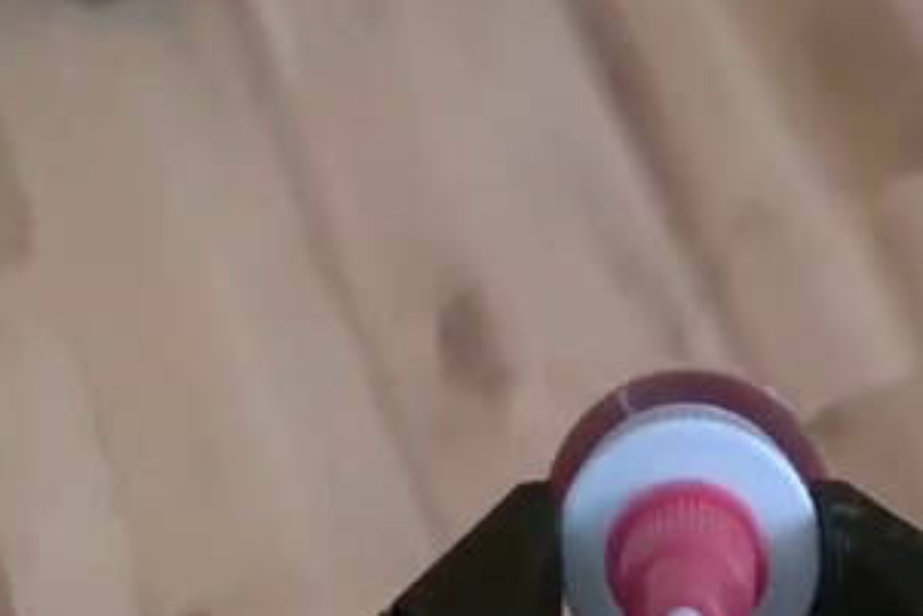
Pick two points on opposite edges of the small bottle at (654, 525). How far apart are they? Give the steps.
True size ≈ 2.4 cm
Edges: (562, 525), (817, 525)
Size in pixels = 817 - 562 = 255 px
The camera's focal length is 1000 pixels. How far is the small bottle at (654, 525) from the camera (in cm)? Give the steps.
Distance from the camera = focal length · true size / size in pixels = 1000 · 2.4 / 255 = 9.4 cm
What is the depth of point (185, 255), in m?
0.305
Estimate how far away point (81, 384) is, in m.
0.301
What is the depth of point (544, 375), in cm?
27.8
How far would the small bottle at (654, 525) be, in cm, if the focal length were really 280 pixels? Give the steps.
Distance from the camera = focal length · true size / size in pixels = 280 · 2.4 / 255 = 2.6 cm
